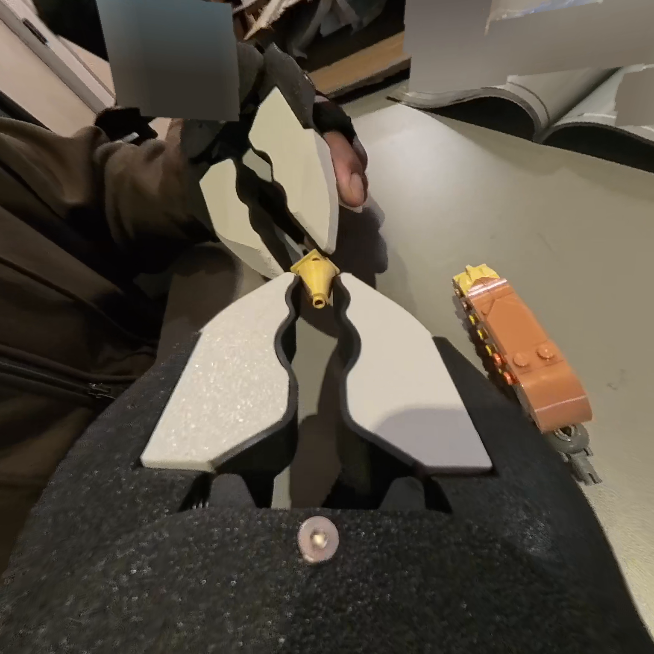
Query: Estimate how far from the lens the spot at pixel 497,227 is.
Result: about 20.6 cm
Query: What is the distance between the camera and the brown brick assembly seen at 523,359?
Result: about 12.0 cm
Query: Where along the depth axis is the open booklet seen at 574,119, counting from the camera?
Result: about 19.3 cm
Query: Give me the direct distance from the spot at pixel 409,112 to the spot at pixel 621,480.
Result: about 30.6 cm
